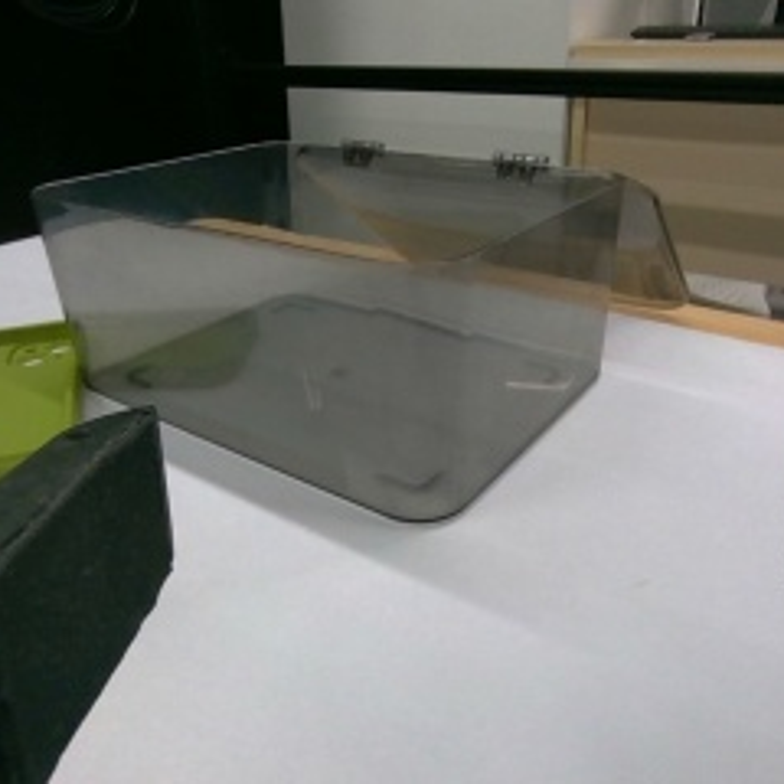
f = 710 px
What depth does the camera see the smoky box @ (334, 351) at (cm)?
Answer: 23.8 cm
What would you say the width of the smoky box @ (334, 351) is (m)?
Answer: 0.255 m
